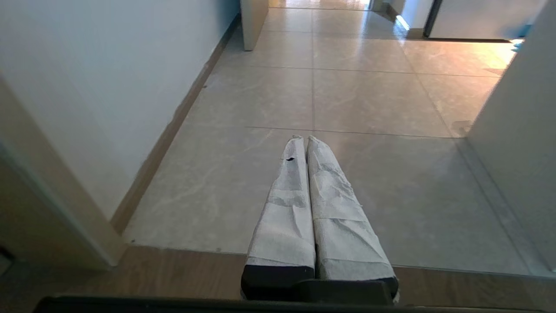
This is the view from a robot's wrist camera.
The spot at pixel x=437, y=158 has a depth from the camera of 114.9 cm.
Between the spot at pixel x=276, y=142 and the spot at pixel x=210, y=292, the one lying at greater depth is the spot at pixel x=276, y=142.
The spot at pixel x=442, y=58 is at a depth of 182.9 cm.
